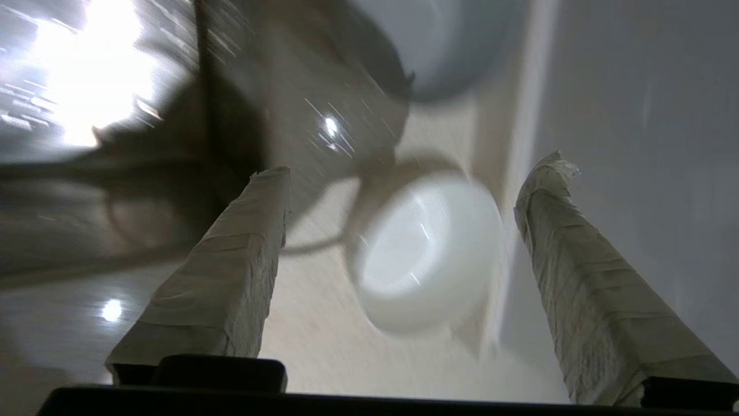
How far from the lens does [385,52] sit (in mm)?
244

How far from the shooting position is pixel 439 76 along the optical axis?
25.7 centimetres
